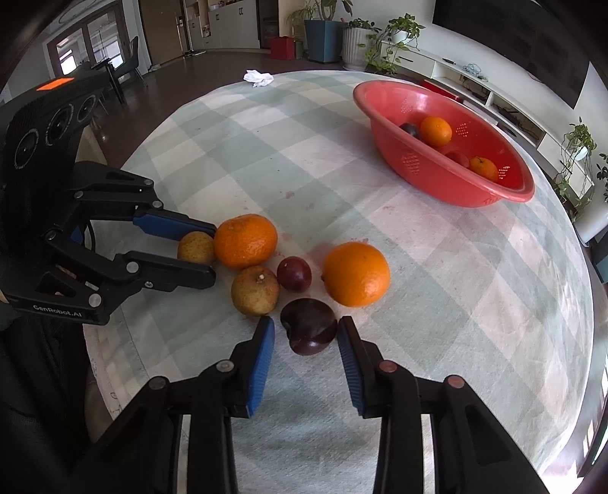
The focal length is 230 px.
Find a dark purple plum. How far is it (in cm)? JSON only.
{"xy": [309, 326], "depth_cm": 10.9}
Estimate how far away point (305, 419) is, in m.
0.10
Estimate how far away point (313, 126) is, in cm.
22.8
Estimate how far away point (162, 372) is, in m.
0.11
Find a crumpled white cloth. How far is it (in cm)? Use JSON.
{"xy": [258, 78], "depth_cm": 28.2}
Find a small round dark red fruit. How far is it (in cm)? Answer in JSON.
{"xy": [293, 274], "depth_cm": 12.6}
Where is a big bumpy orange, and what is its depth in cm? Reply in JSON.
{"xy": [245, 241], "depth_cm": 12.1}
